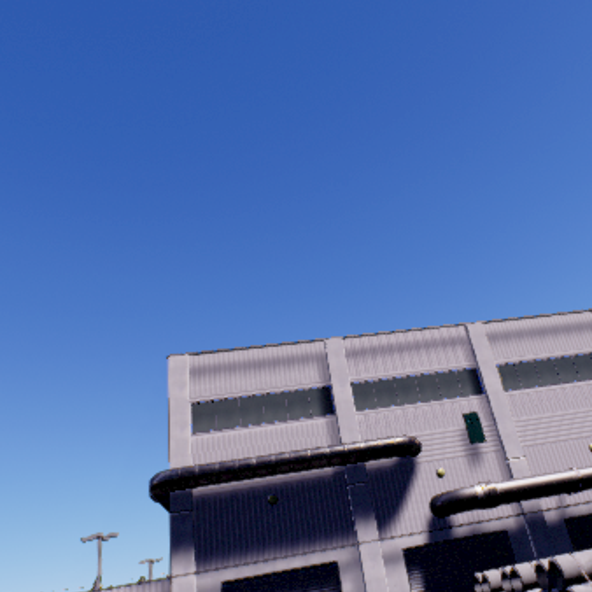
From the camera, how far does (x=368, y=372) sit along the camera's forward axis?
29.2 metres

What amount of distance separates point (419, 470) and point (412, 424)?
2218 millimetres

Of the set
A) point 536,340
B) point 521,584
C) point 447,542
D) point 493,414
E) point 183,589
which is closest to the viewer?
point 521,584

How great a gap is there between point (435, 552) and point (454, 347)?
33.7ft

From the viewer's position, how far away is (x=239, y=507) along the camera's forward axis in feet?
84.9

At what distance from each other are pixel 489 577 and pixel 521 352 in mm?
13724

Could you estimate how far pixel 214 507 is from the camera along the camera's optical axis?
84.8 feet

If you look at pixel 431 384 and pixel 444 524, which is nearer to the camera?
pixel 444 524

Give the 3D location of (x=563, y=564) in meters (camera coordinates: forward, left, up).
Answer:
(14.48, -7.15, -7.25)

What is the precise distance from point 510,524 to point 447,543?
3131mm

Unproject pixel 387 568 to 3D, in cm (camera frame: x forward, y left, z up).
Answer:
(2474, -418, -1218)

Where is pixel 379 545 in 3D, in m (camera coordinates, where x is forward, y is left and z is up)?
(24.99, -3.83, -11.28)

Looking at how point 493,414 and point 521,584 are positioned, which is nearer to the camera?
point 521,584

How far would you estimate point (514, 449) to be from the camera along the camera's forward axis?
2723 cm

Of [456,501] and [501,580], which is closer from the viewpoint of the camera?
[501,580]

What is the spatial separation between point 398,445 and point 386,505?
9.03 ft

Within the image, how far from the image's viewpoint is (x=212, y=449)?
27110 mm

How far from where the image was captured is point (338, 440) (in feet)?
90.1

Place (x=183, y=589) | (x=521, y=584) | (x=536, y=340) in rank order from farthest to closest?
(x=536, y=340) > (x=183, y=589) > (x=521, y=584)

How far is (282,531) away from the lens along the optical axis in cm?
2541

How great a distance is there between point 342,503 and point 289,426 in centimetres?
435

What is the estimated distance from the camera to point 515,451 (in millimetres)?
27192

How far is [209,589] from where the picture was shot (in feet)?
79.6
